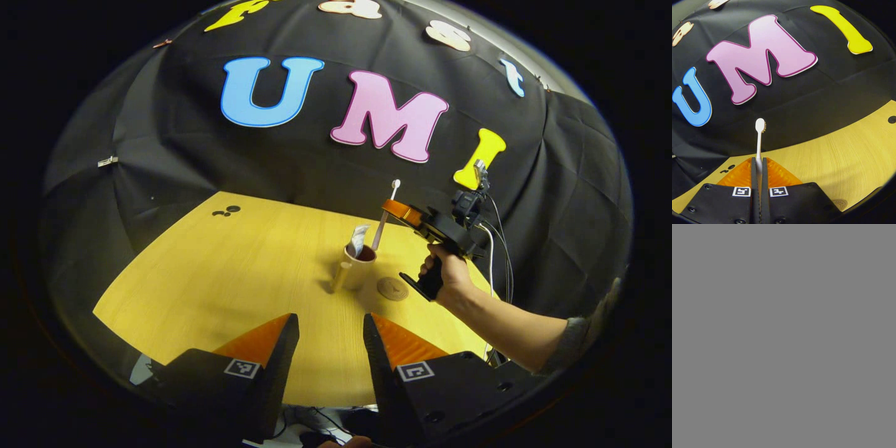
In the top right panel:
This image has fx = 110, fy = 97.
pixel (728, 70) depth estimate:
350 mm
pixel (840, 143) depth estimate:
352 mm
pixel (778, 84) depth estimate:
375 mm
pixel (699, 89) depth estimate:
382 mm
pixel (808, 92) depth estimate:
381 mm
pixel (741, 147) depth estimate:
539 mm
